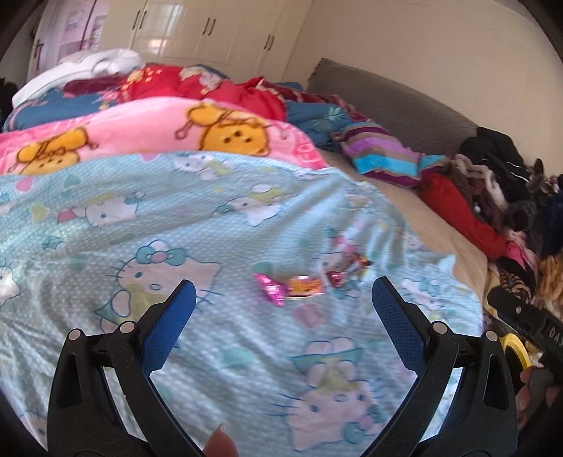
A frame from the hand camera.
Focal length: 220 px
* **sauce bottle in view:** No.
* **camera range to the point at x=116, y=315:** 4.9 inches.
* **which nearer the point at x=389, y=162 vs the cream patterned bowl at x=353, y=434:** Not visible.
